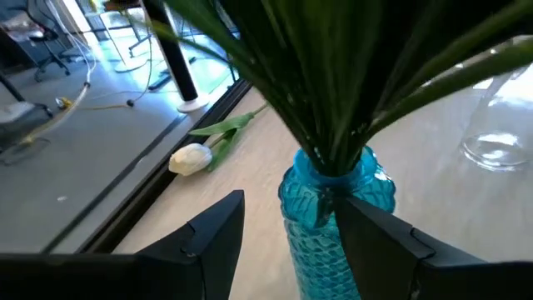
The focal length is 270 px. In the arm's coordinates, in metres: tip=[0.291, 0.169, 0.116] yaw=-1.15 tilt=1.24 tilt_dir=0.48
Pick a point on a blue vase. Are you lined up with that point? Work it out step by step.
Blue vase: pixel (325, 276)
Where the gripper would land, going straight down: (299, 228)
Offset right in the image: about 0.009 m
Offset up in the image: about -0.007 m
Image right, in the arm's axes = (cos(yaw), sin(yaw)) = (cos(-1.15), sin(-1.15)) = (0.408, -0.913)
Image up, in the arm's axes = (-sin(yaw), cos(yaw)) = (0.913, 0.408)
Move = offset right * image right + offset up * image up = 0.009 * (0.408, -0.913) + (-0.007) * (0.913, 0.408) = (-0.003, -0.011) m
Target = tip + move = (0.291, 0.169) + (-0.003, -0.011) = (0.288, 0.158) m
Length of the move = sqrt((-0.003)^2 + (-0.011)^2) = 0.011 m
Lined up (within 0.02 m)? 0.011 < 0.02, so yes
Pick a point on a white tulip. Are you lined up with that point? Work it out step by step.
White tulip: pixel (191, 158)
Where the gripper would land, going straight down: (299, 228)
Offset right in the image: about -0.116 m
Offset up in the image: about 0.158 m
Image right, in the arm's axes = (cos(yaw), sin(yaw)) = (cos(-1.15), sin(-1.15)) = (0.408, -0.913)
Image up, in the arm's axes = (-sin(yaw), cos(yaw)) = (0.913, 0.408)
Move = offset right * image right + offset up * image up = -0.116 * (0.408, -0.913) + 0.158 * (0.913, 0.408) = (0.097, 0.170) m
Target = tip + move = (0.291, 0.169) + (0.097, 0.170) = (0.388, 0.339) m
Length of the move = sqrt(0.097^2 + 0.170^2) = 0.196 m
Lined up (within 0.02 m)? 0.196 >= 0.02, so no
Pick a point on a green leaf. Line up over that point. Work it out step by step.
Green leaf: pixel (234, 123)
Where the gripper would land, going straight down: (299, 228)
Offset right in the image: about -0.077 m
Offset up in the image: about 0.234 m
Image right, in the arm's axes = (cos(yaw), sin(yaw)) = (cos(-1.15), sin(-1.15)) = (0.408, -0.913)
Image up, in the arm's axes = (-sin(yaw), cos(yaw)) = (0.913, 0.408)
Move = offset right * image right + offset up * image up = -0.077 * (0.408, -0.913) + 0.234 * (0.913, 0.408) = (0.182, 0.166) m
Target = tip + move = (0.291, 0.169) + (0.182, 0.166) = (0.473, 0.335) m
Length of the move = sqrt(0.182^2 + 0.166^2) = 0.246 m
Already lined up (within 0.02 m)? 0.246 >= 0.02, so no
